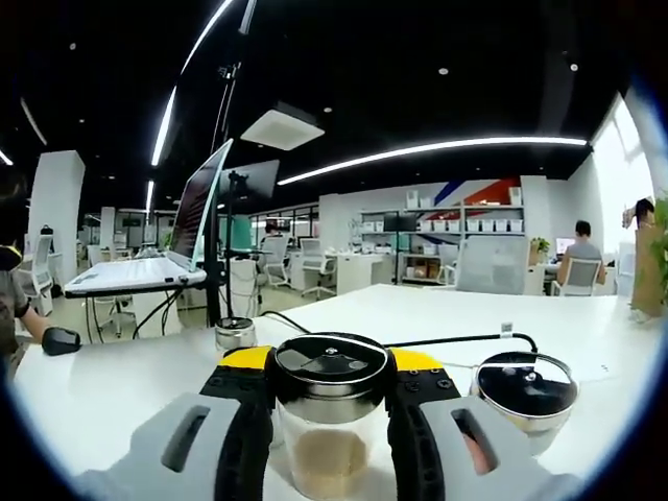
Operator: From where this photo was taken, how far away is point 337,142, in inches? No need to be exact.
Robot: 142 inches from the camera.
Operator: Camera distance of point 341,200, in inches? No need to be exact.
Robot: Roughly 218 inches from the viewpoint.
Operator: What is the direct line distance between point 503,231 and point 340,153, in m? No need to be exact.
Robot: Just about 3.72 meters.
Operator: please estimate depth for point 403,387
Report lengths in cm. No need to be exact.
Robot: Roughly 7 centimeters from the viewpoint.
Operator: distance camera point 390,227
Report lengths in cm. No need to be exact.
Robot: Roughly 385 centimeters.
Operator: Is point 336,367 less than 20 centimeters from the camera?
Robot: Yep
